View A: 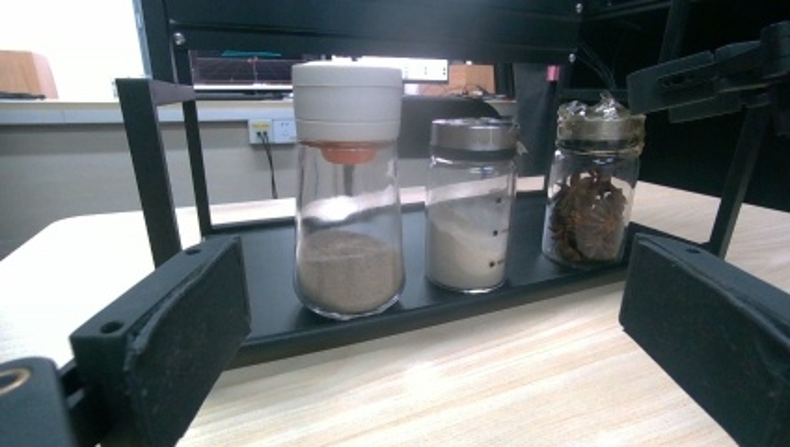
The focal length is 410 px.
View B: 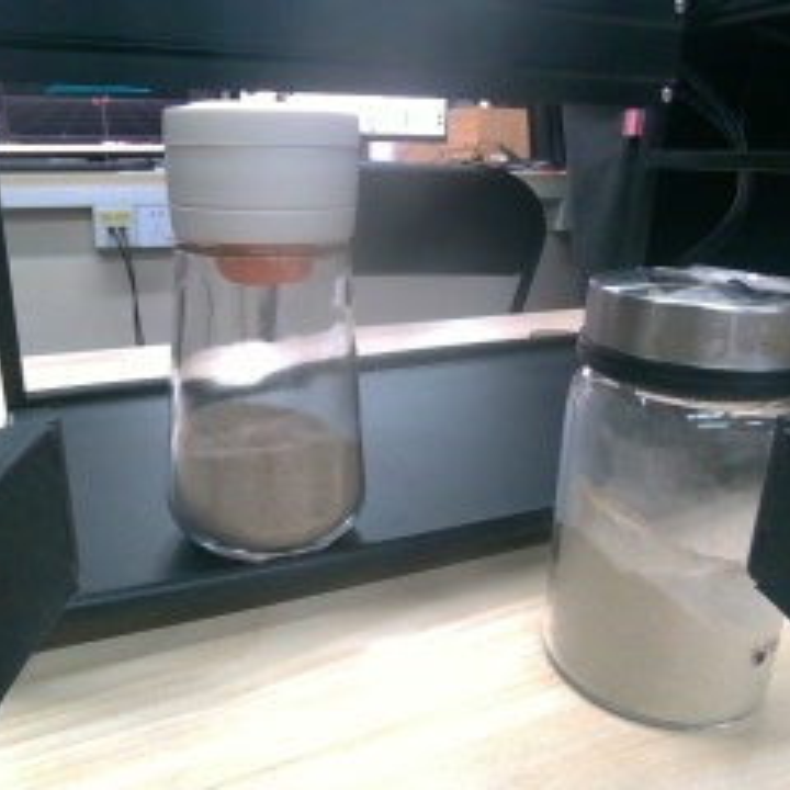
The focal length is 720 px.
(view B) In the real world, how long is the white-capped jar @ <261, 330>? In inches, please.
5.6 in
